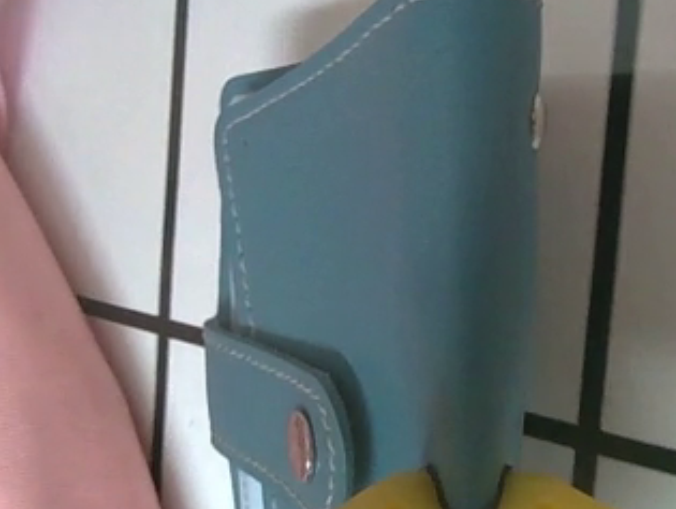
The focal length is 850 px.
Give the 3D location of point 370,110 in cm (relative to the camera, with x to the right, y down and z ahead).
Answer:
(0.4, -1.8, 10.8)

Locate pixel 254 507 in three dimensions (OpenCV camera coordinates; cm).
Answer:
(-1.5, 4.5, 15.8)

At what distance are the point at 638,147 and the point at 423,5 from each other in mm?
48

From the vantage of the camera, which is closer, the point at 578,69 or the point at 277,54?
the point at 578,69

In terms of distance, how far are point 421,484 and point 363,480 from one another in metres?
0.032

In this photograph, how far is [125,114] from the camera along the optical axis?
19.8 cm

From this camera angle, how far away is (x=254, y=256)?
0.488ft

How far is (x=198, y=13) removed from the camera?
0.181 metres

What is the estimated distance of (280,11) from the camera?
167mm

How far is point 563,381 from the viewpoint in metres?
0.133

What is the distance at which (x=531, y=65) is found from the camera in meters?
0.091

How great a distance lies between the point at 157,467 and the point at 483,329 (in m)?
0.127

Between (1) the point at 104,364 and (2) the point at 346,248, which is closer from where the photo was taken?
(2) the point at 346,248

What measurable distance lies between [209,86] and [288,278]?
60 mm

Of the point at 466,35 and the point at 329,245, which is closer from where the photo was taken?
the point at 466,35

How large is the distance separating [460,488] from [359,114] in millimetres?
50

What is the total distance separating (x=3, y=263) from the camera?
0.654 feet

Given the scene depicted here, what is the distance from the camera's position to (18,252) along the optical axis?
7.96 inches

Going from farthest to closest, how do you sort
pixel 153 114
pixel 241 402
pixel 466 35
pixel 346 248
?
pixel 153 114
pixel 241 402
pixel 346 248
pixel 466 35

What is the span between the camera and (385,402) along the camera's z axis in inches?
4.41

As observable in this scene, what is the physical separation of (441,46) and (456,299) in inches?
1.08

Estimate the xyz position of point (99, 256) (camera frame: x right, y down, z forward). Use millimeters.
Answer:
(-55, 0, 206)

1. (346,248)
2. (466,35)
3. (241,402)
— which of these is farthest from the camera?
(241,402)
